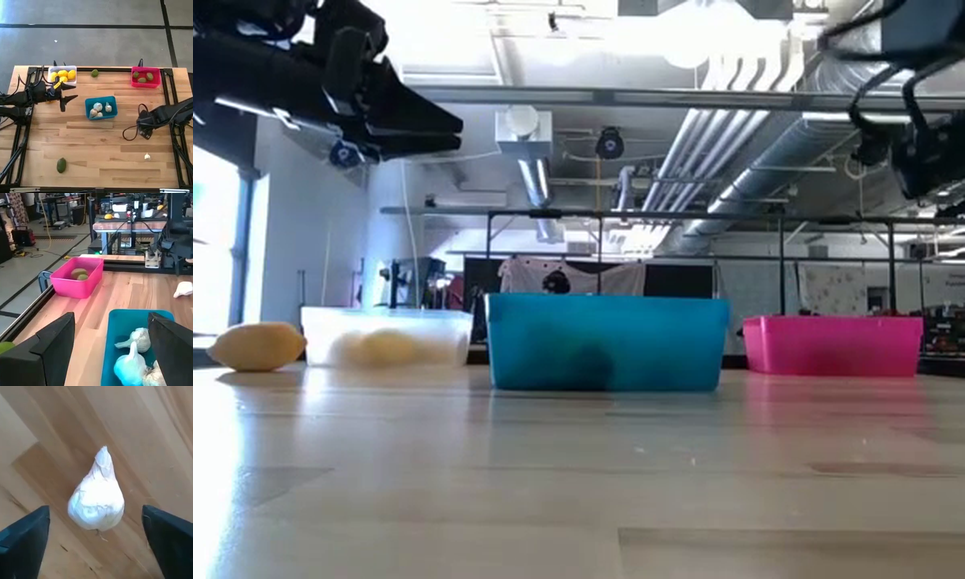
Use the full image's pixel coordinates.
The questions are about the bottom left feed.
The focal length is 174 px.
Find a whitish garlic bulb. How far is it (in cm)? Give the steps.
Position in the image: (96, 502)
Endpoints: (82, 480), (124, 505)
Size in pixels = √((124 - 82)² + (505 - 480)²) = 49 px
Real size ≈ 3.8 cm
Distance from the camera = focal length · real size / size in pixels = 174 · 3.8 / 49 = 13.5 cm
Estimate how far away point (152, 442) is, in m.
0.152
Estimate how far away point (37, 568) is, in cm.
8.3
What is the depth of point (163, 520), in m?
0.082
